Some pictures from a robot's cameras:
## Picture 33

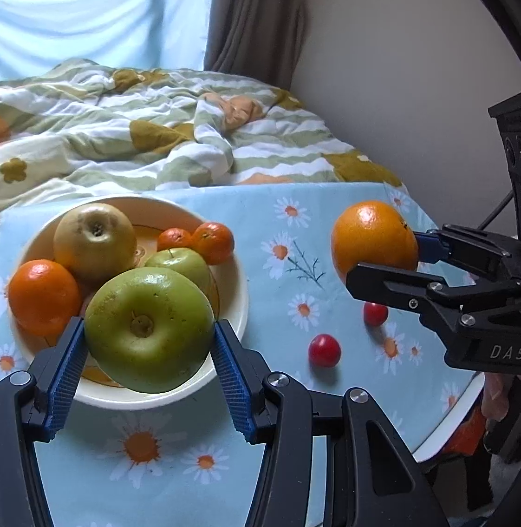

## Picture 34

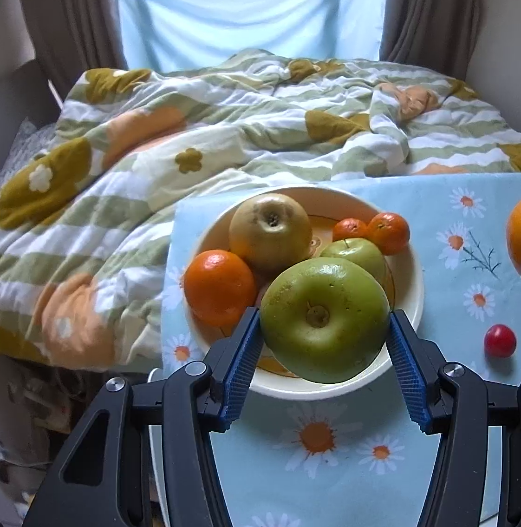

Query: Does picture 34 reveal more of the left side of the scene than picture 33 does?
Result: yes
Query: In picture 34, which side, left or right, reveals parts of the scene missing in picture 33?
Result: left
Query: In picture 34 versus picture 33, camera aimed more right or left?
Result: left
